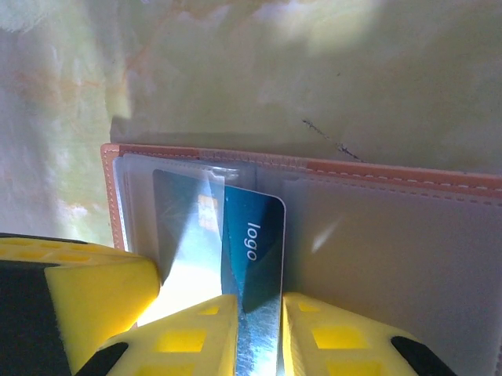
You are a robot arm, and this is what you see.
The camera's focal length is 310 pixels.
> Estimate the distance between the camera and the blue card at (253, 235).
91 mm
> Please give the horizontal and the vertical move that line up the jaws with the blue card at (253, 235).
2 mm left, 21 mm up
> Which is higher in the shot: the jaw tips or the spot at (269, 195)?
the spot at (269, 195)
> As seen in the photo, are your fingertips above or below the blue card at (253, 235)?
below
